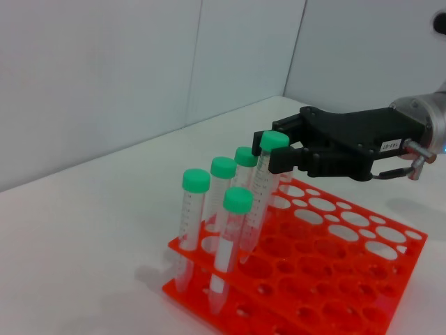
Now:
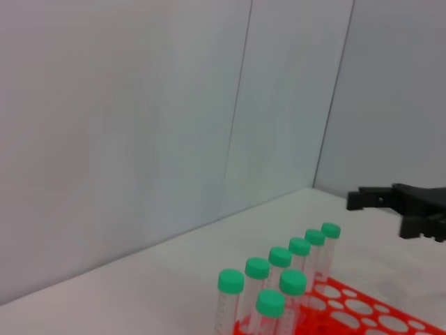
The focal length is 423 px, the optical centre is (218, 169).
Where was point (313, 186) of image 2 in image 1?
[283, 95]
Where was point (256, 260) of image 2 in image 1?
[222, 159]
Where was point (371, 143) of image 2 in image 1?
[341, 46]
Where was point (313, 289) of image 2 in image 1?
[278, 189]
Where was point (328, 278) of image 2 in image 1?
[292, 179]
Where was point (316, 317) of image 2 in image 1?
[280, 215]
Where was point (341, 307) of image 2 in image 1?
[305, 205]
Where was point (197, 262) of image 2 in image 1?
[163, 167]
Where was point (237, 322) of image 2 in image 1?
[203, 222]
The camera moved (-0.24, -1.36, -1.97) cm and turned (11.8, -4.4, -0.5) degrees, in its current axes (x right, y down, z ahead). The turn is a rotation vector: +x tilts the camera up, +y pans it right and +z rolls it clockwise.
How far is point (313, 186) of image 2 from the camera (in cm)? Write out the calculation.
Same point in image 1: (283, 95)
Lens distortion: small
Corrected for the turn = (283, 95) rotated by (-11.8, 4.4, 0.5) degrees = (316, 183)
Disparity in x = 316 − 313 = 3 px, too small to triangulate
Estimated depth ≈ 105.2 cm
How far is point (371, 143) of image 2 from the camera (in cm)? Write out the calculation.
Same point in image 1: (341, 46)
Lens distortion: small
Corrected for the turn = (341, 46) rotated by (-11.8, 4.4, 0.5) degrees = (373, 136)
Disparity in y = 136 − 143 = -7 px, too small to triangulate
Estimated depth ≈ 96.2 cm
